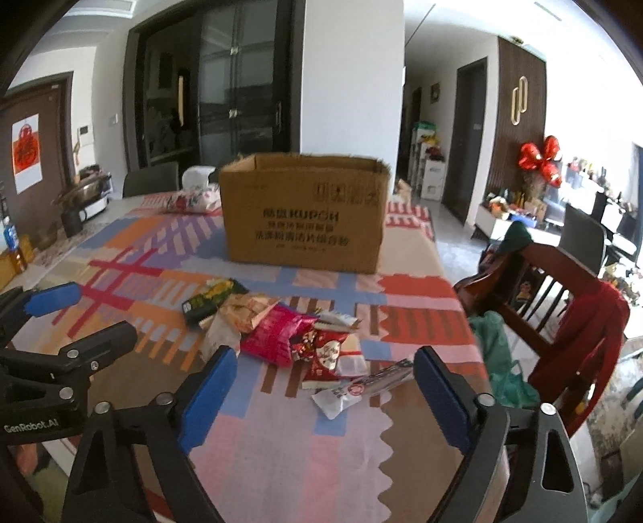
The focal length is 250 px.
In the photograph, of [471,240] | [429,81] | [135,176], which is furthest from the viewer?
[429,81]

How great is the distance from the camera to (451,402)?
0.229ft

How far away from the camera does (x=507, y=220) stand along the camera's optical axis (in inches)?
69.31

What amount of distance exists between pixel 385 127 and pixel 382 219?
1285mm

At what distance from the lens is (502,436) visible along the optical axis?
47 millimetres

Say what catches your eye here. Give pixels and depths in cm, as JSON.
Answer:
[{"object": "box", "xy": [302, 209], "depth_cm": 31.7}]

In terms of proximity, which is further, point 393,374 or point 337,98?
point 337,98

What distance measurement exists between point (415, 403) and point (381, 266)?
23.3cm

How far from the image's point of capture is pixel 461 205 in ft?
9.054

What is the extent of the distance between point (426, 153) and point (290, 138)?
2814mm

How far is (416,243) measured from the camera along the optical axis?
0.461m

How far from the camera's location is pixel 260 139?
1.467 metres

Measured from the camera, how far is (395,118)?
1220 millimetres

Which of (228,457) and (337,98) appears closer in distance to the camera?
(228,457)

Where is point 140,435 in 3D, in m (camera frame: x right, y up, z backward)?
(-0.060, -0.051, -0.050)

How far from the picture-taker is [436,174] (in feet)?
10.327

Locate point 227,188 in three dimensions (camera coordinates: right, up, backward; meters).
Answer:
(-0.135, 0.123, -0.308)

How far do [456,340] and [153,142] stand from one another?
129.78 inches
